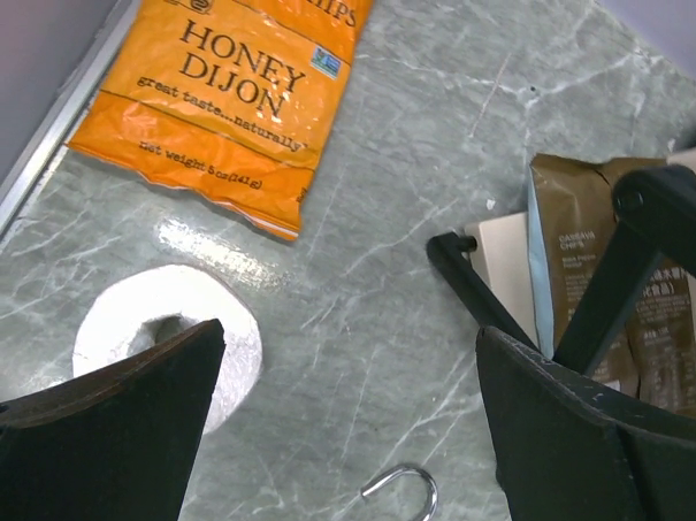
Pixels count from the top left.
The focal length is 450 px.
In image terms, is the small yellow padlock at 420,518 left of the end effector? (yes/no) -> No
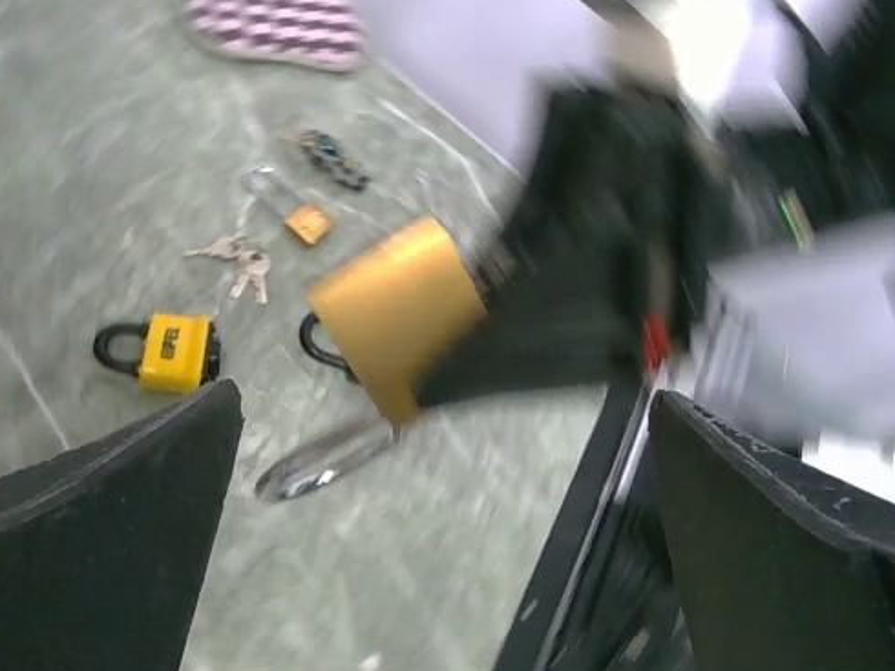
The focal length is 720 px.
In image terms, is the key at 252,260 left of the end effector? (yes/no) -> Yes
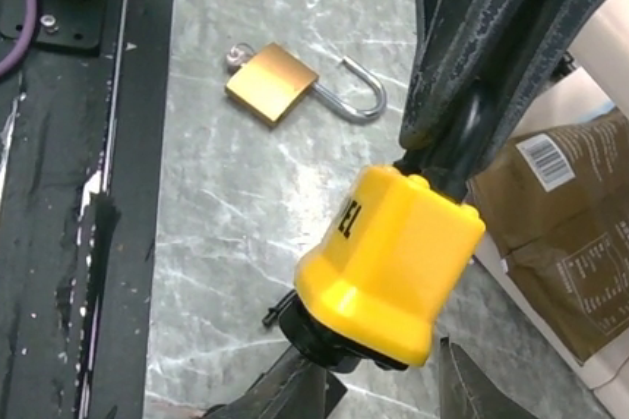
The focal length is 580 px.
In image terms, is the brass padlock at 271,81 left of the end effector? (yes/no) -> Yes
